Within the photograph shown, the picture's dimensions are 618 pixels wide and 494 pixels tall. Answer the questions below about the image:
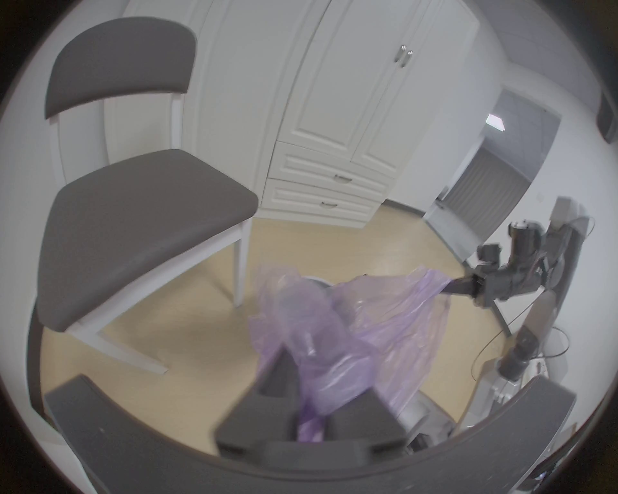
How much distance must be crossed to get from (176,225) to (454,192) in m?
6.82

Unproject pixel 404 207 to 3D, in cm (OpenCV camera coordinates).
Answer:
(130.7, -55.4, 205.4)

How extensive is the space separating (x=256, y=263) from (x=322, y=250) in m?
0.38

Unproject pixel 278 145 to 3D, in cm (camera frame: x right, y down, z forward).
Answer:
(-13.2, -45.3, 65.9)

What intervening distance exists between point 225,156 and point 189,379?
83.7 cm

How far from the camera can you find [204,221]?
0.21 meters

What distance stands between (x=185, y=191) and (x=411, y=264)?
1.42 m

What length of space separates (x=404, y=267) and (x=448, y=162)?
172.7 centimetres

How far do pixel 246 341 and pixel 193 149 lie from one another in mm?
784

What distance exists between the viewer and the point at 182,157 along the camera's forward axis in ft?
1.05

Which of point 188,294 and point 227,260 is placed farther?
point 227,260

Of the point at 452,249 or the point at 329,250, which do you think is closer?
the point at 329,250

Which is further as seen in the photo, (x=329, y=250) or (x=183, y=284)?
(x=329, y=250)

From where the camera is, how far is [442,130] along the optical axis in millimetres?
1236

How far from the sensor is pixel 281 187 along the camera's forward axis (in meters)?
0.83

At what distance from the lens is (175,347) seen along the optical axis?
1.256 ft

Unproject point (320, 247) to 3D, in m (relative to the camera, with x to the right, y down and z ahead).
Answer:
(0.068, -0.003, 0.948)

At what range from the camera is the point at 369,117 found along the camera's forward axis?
644 millimetres

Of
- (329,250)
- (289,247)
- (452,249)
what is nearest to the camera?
(289,247)

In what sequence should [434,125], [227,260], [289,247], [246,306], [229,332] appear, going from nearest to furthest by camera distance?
[229,332] < [246,306] < [227,260] < [289,247] < [434,125]

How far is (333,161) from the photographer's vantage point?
2.563 ft

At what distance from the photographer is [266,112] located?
0.54 meters

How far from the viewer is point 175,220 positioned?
0.629 ft
